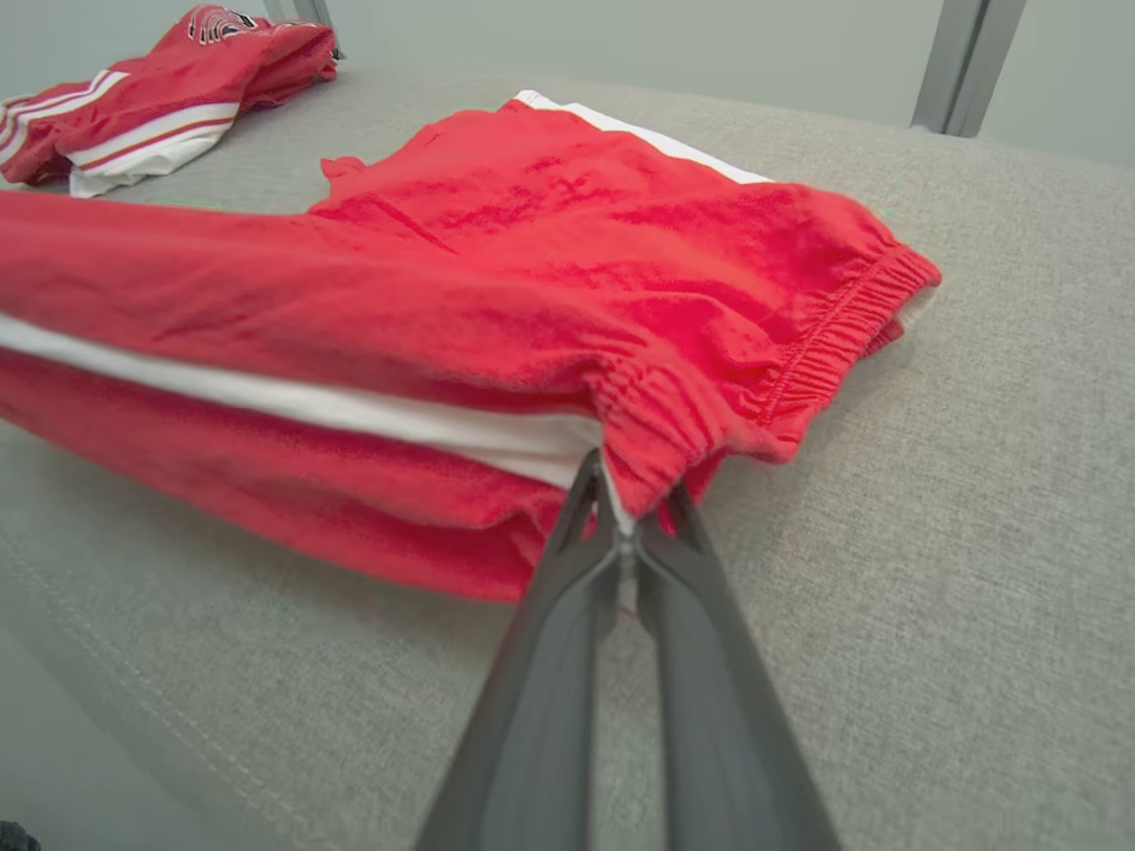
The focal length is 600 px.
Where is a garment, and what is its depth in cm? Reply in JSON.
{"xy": [112, 130], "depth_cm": 37.4}
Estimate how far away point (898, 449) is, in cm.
19.6
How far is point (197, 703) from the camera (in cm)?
18.5
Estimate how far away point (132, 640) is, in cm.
19.9
